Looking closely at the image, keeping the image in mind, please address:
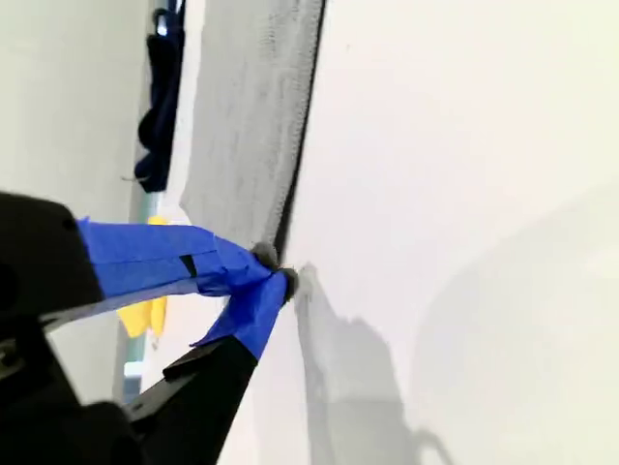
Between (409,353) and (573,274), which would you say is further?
(409,353)

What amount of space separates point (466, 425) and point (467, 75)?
0.07m

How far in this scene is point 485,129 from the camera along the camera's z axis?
8.6 centimetres

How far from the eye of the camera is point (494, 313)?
0.274 ft

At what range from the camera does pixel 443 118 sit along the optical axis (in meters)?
0.10

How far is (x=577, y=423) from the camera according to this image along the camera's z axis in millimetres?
69

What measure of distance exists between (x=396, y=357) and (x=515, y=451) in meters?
0.04

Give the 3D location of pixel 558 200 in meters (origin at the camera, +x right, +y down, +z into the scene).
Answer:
(0.041, -0.005, 0.073)

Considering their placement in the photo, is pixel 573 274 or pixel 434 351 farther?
pixel 434 351

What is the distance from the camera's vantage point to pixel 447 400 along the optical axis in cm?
9.4

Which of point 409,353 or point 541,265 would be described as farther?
point 409,353

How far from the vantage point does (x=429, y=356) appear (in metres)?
0.10

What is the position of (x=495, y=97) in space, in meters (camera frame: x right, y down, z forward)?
(0.035, -0.026, 0.084)

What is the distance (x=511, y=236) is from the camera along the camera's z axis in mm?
81

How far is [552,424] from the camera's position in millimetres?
73

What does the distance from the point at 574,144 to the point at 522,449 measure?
0.174 ft

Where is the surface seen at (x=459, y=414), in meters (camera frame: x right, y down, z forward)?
(0.030, 0.037, 0.090)

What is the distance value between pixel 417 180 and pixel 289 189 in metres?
0.07

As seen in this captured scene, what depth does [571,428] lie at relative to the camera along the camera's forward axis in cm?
7.0

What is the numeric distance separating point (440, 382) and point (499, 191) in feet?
0.14
